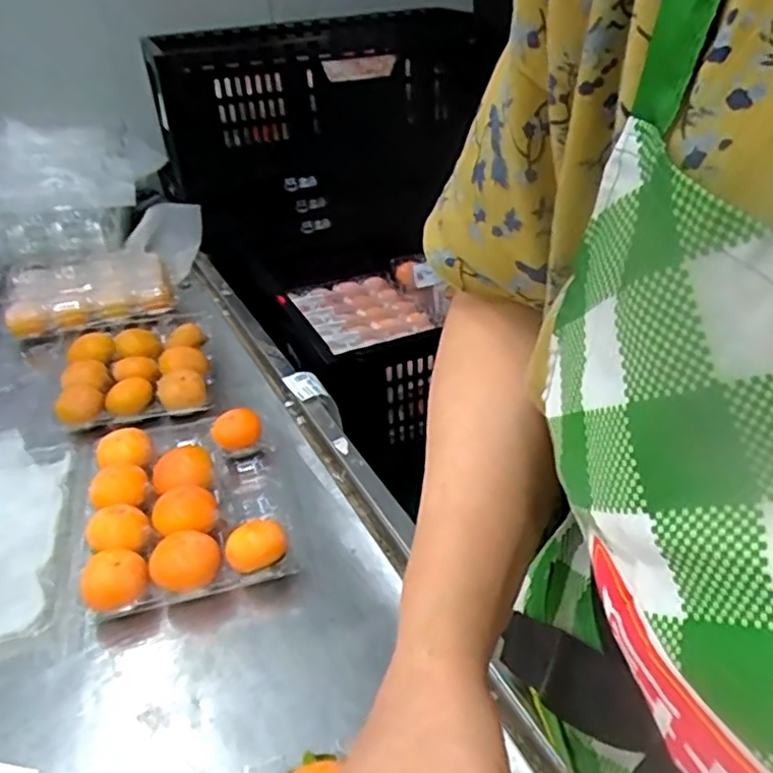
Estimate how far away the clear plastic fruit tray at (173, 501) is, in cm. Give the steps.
Endpoints: (78, 578), (286, 530)
True size ≈ 18.5 cm
Size in the image = √((286 - 78)² + (578 - 530)²) = 213 px
Focal length ≈ 660 px
Distance = focal length × true size / size in the image = 660 × 18.5 / 213 = 57.3 cm
